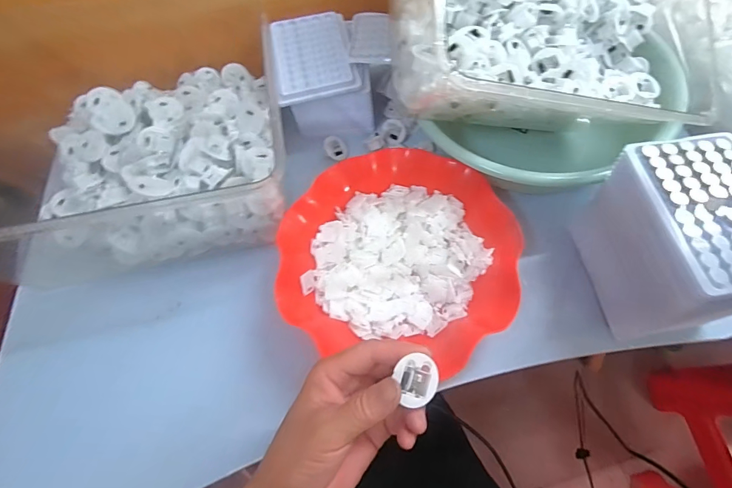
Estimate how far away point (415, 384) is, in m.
0.249
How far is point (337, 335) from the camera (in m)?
0.354
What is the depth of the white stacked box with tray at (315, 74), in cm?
49.0
